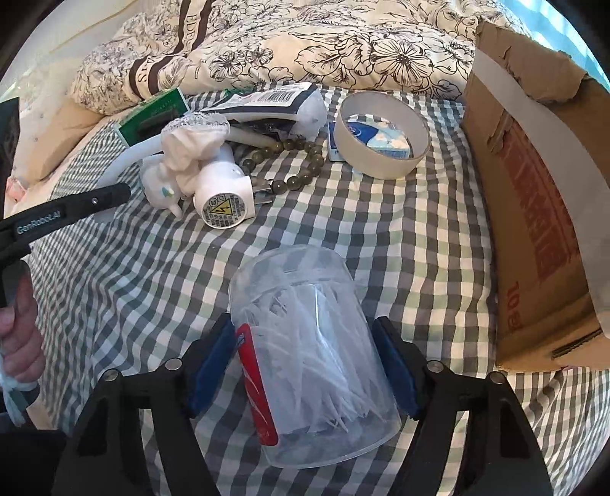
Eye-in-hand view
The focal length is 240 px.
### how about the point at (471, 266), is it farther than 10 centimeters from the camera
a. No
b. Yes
b. Yes

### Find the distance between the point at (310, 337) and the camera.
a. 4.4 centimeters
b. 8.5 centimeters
b. 8.5 centimeters

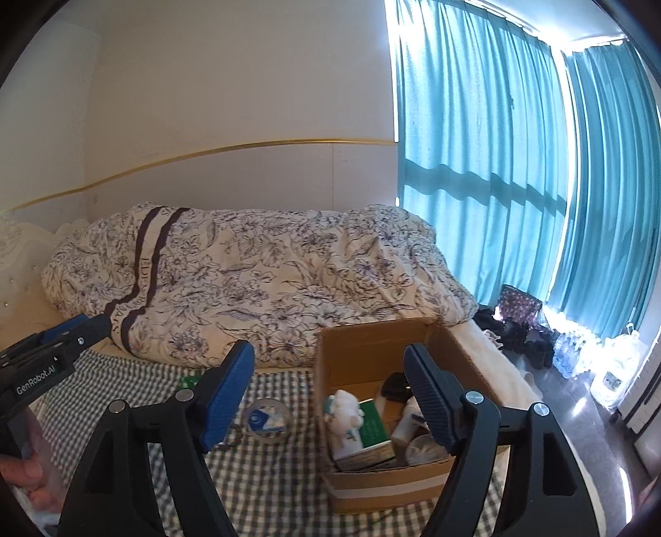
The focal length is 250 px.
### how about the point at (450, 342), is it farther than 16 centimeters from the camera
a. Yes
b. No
a. Yes

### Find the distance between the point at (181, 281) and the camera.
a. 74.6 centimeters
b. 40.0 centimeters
a. 74.6 centimeters

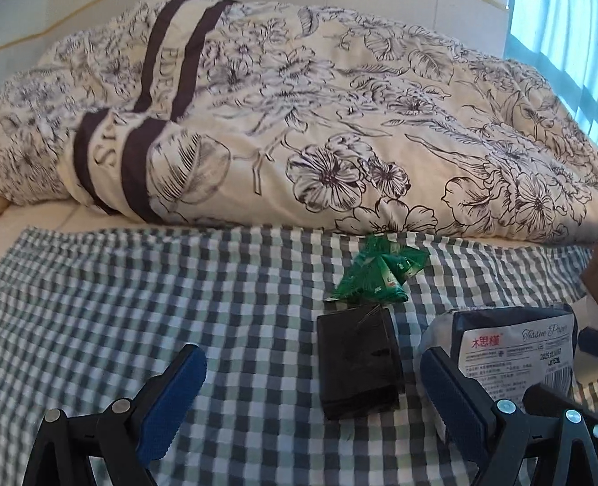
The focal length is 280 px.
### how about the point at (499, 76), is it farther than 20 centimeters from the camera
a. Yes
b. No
a. Yes

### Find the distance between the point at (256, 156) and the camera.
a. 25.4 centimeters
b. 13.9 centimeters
a. 25.4 centimeters

